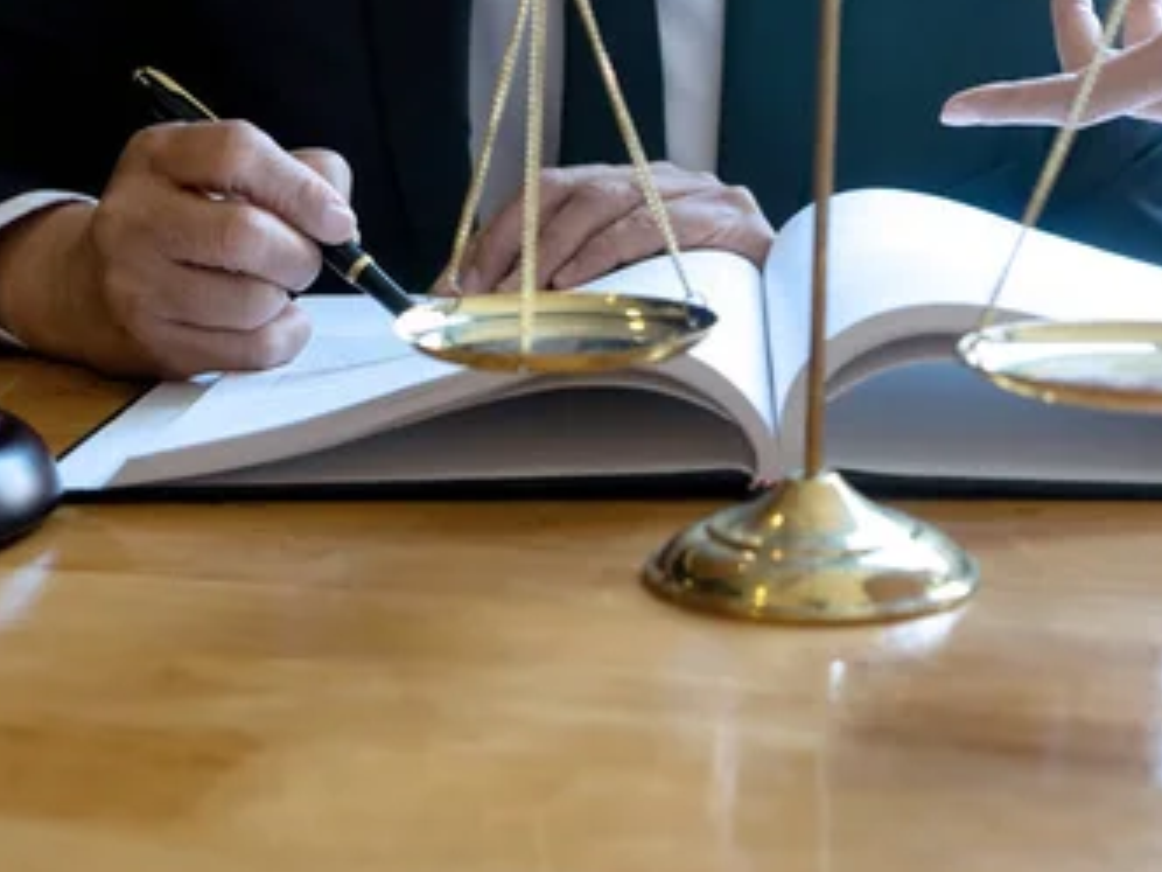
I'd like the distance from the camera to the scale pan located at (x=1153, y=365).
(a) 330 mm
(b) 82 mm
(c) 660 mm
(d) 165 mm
c
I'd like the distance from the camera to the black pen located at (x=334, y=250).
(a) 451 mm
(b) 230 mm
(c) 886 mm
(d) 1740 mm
c
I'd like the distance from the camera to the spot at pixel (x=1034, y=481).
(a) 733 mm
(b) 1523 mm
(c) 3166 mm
a
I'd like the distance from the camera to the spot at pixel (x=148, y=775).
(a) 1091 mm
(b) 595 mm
b
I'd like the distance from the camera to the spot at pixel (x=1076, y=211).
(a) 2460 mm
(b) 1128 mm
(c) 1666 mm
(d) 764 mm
b
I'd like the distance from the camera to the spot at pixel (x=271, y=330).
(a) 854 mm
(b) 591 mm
a
